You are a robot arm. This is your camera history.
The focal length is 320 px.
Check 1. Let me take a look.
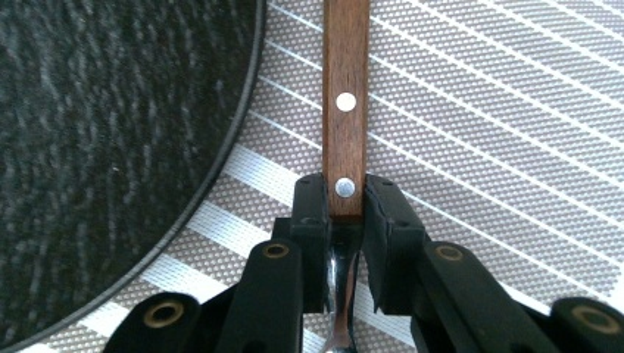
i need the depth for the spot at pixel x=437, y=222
That's 11 centimeters.
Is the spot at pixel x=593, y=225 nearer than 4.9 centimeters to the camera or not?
no
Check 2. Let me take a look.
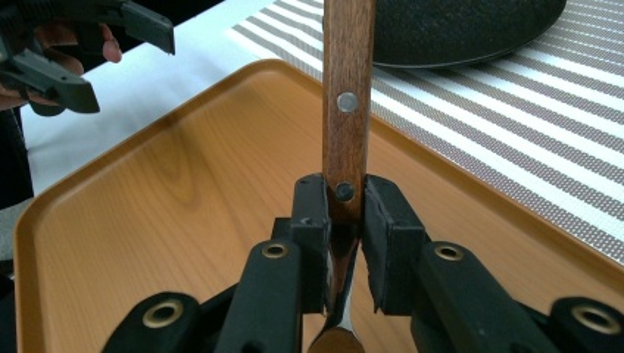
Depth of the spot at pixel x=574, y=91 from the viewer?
Its depth is about 22 centimeters.
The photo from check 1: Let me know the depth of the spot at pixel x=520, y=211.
It's roughly 11 centimeters from the lens.
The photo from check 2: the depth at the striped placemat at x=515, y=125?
The camera is 22 centimeters from the striped placemat at x=515, y=125.
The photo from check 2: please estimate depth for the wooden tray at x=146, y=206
The wooden tray at x=146, y=206 sits about 25 centimeters away.
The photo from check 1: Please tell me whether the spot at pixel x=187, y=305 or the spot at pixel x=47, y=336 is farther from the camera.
I think the spot at pixel x=47, y=336.
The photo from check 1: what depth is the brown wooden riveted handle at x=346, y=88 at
About 9 centimeters.
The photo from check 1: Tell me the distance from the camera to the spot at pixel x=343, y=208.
Roughly 9 centimeters from the viewpoint.
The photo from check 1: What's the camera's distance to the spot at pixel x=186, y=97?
Approximately 10 centimeters.
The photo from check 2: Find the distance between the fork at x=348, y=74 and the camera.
Estimated at 8 centimeters.
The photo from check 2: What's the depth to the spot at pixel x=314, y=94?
Maybe 28 centimeters.
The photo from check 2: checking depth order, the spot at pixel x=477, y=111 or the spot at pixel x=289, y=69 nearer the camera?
The spot at pixel x=477, y=111, it seems.
